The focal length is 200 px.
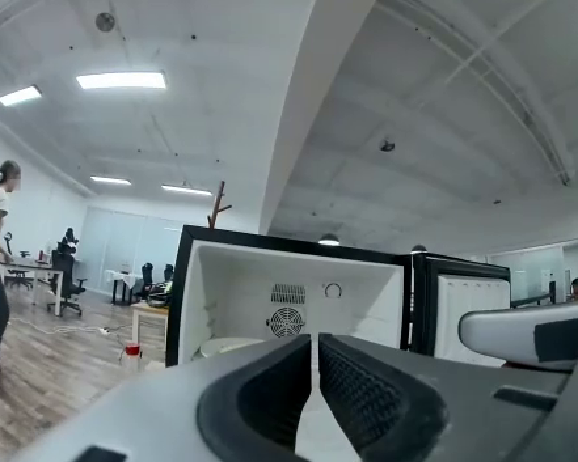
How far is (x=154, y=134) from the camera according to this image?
135.79 inches

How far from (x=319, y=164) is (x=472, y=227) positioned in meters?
5.063

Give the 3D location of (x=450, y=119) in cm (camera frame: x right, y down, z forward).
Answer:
(229.1, -168.3, 212.0)

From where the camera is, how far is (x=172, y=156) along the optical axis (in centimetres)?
422.4

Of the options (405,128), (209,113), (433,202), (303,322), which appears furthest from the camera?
(433,202)

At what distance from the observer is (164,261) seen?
4403 mm

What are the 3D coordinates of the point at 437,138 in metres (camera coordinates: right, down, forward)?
(2.350, -1.560, 2.525)

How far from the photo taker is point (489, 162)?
2.563 meters

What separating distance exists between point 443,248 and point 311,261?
22.692 ft

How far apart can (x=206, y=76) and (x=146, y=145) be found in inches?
100.79

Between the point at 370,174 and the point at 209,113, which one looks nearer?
the point at 209,113

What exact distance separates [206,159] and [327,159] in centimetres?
270.3

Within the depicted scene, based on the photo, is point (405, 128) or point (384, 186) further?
point (384, 186)

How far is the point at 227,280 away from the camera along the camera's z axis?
0.475 m

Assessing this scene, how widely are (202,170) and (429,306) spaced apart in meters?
5.464

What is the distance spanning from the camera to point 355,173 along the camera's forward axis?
3.939 metres

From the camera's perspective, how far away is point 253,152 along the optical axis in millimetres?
3960

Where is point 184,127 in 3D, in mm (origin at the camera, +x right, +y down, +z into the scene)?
(-1985, -1930, 3323)

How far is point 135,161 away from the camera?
436.5 centimetres

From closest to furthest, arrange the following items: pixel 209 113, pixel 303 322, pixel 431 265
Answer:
pixel 431 265, pixel 303 322, pixel 209 113

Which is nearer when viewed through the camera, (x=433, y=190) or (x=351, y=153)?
(x=351, y=153)

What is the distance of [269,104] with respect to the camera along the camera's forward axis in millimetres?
2721

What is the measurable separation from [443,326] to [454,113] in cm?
325.4
